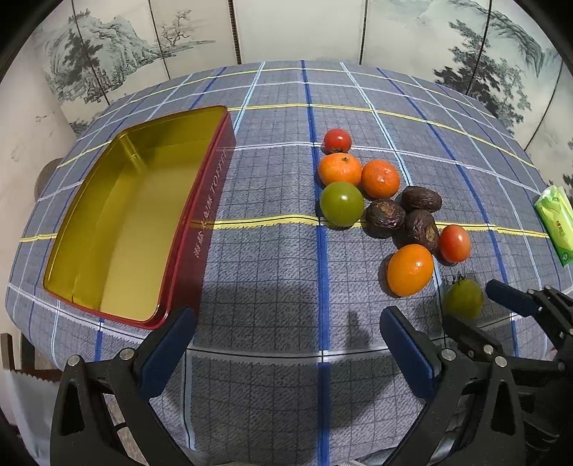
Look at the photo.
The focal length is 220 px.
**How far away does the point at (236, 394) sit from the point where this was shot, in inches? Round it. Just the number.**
5

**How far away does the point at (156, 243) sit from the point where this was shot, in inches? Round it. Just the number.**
7

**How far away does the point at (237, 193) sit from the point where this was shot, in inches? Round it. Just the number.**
8

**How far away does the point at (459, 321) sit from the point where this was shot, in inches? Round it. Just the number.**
4

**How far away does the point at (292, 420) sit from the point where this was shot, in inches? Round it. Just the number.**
4

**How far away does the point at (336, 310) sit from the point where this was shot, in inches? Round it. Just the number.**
6

